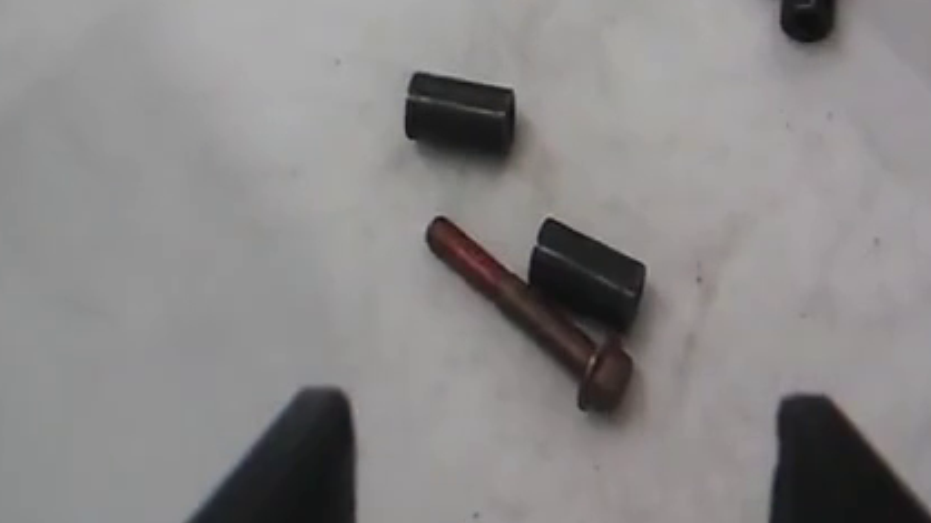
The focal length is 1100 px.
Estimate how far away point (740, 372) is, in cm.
28.5
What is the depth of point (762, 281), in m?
0.294
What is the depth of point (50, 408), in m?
0.307
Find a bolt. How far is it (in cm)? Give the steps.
Position in the image: (600, 370)
Edges: (467, 234), (622, 398)
Size in the image = √((622 − 467)² + (398 − 234)²) = 226 px
Real size ≈ 6.1 cm
Depth = focal length × real size ÷ size in the image = 1100 × 6.1 ÷ 226 = 29.7 cm
